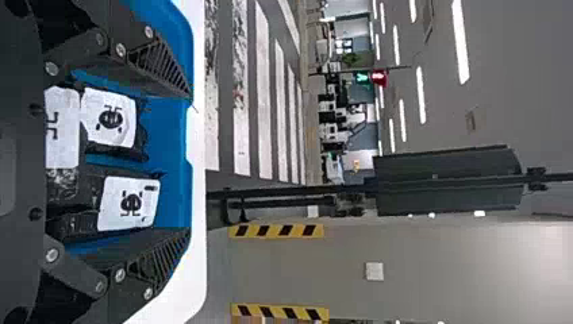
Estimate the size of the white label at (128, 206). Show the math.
True size: about 5.5 cm
Endpoints: (127, 228), (131, 178)
Size in the image = sqrt((131 - 127)^2 + (228 - 178)^2) = 50 px
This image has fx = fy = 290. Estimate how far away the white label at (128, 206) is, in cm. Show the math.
Depth = focal length * true size / size in the image = 290 * 5.5 / 50 = 31.9 cm
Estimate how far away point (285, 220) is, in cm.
258.5
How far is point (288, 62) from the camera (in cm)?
530.9
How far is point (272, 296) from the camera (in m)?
2.327
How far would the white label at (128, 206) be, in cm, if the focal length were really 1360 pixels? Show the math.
Depth = focal length * true size / size in the image = 1360 * 5.5 / 50 = 149.6 cm
